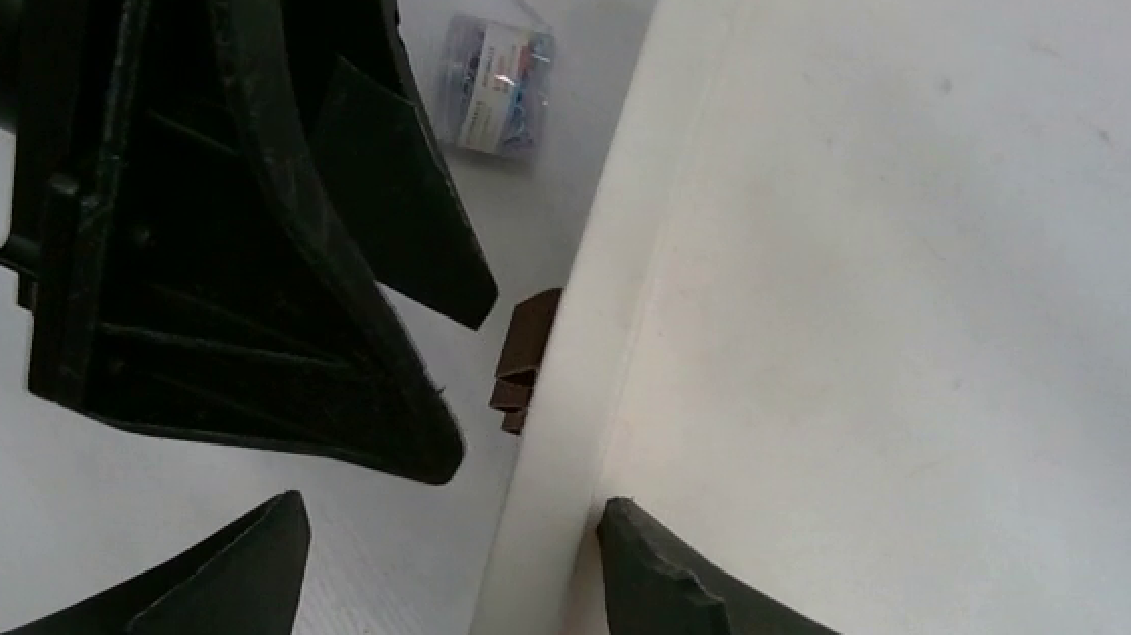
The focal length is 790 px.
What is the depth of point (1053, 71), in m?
0.16
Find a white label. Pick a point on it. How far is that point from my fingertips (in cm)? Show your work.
Where the fingertips would meet: pixel (452, 513), depth ≈ 14.9 cm
White label: pixel (496, 85), depth ≈ 35.5 cm
Forward = object depth − fingertip depth = 35.5 − 14.9 = 20.6 cm
Right of the fingertips ≈ 1.1 cm
Down from the fingertips ≈ -17.0 cm
Straight-line distance = √(forward² + right² + down²) = √(20.6² + 1.1² + (-17.0)²) = 26.7 cm
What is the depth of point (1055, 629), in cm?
14.5
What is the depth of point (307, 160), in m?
0.13
